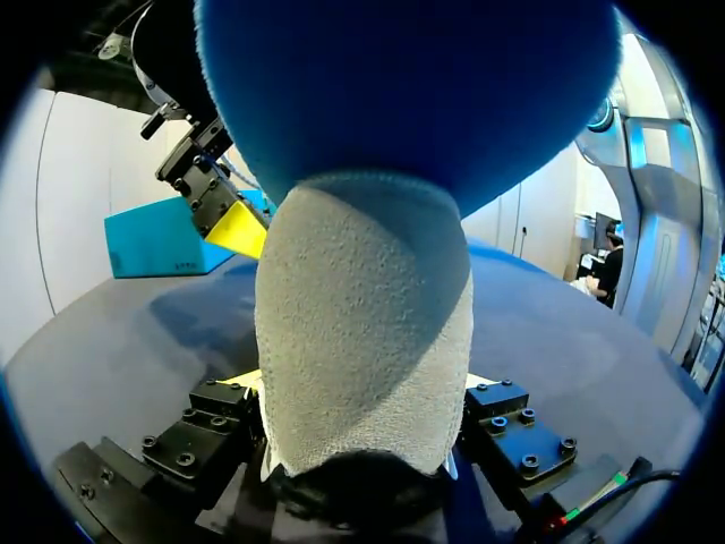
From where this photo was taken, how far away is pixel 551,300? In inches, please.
10.3 in
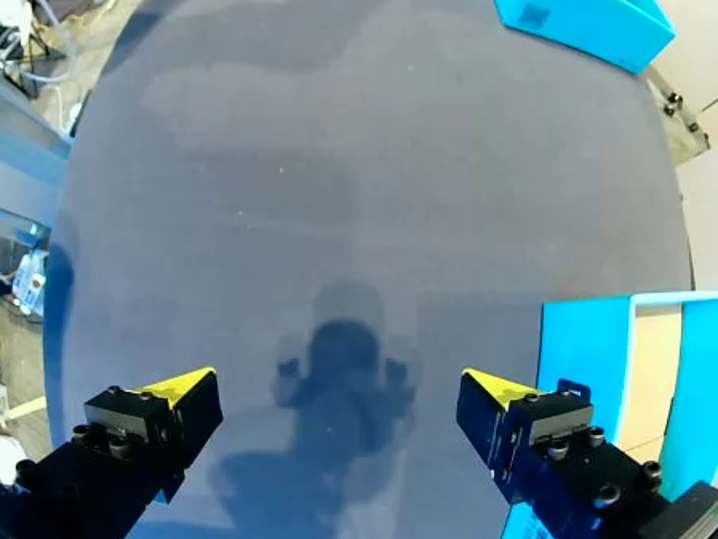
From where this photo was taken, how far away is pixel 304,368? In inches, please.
12.8 in
